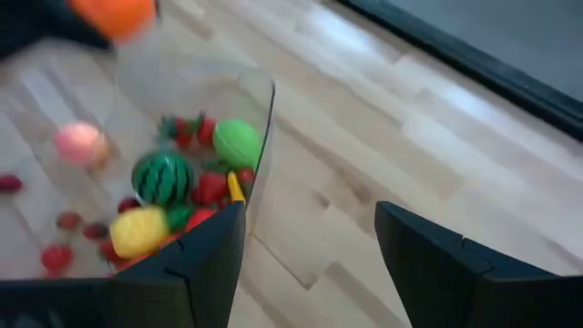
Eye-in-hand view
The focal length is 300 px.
What is the forward (approach-axis) distance from the jaw tips to the lime-green fruit at pixel (235,136), in m? Leave out the unit. -> 0.23
What's the approach distance from the fingertips to the yellow lemon, in m? Leave out the unit. -> 0.15
How far does the watermelon at pixel (162,174) sit from the gripper fingertips, in m? Leave out the unit. -> 0.24
